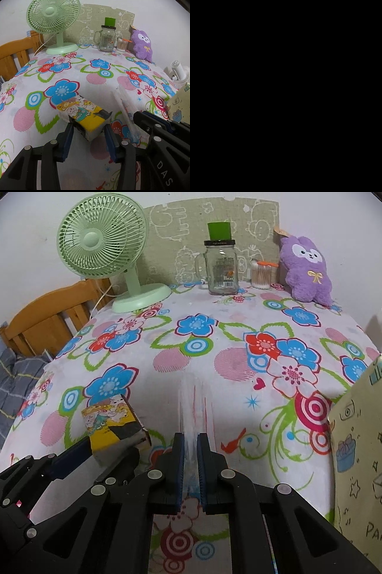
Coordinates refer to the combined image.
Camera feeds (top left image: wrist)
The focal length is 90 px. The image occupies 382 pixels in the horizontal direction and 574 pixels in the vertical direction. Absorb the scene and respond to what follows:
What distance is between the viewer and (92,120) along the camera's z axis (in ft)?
0.340

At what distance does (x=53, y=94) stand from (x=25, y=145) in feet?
0.403

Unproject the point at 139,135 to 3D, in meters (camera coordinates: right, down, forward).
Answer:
(0.082, 0.071, 0.137)

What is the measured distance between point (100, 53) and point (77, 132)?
1.225 ft

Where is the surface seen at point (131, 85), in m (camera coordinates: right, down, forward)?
(0.101, -0.028, 0.238)

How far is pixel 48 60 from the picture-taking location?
31.3cm

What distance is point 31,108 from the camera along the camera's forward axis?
0.150 meters

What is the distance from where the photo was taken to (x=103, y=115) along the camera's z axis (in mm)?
113

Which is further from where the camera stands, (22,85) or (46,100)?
(22,85)

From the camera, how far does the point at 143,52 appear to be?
411mm

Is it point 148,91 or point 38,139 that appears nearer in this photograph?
point 38,139

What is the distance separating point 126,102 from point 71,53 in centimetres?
31.8

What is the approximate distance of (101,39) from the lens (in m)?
0.374

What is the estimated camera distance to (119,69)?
29.6 cm

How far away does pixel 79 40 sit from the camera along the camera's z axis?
1.576 ft

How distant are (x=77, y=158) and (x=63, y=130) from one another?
0.050m

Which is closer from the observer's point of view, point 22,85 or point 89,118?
point 89,118
